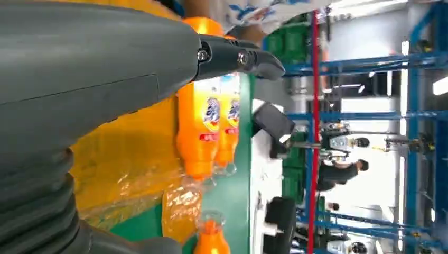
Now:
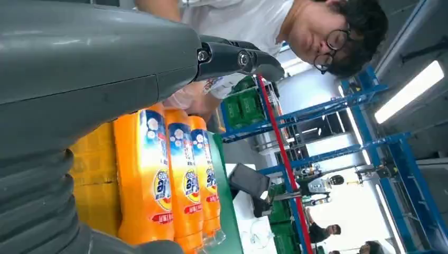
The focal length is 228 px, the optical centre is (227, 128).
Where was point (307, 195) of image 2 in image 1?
[326, 149]
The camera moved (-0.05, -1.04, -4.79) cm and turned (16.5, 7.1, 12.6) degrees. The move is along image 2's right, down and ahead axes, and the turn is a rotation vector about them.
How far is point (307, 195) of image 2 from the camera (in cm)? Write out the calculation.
In image 1: (326, 149)
Lens distortion: small
Without the rotation = (326, 149) rotated by (-16.5, -7.1, -12.6) degrees = (308, 196)
Shift in x = 308 - 307 = 1 px, too small to triangulate
Estimated depth ≈ 430.9 cm
